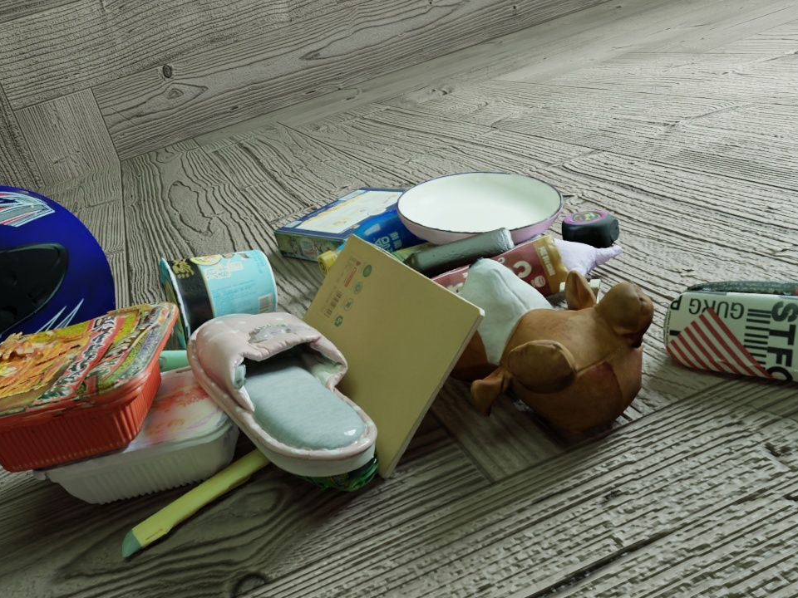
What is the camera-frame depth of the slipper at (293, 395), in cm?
62.6
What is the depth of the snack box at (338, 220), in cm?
110.1
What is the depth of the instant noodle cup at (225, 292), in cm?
91.7
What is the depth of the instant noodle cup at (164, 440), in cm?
67.2
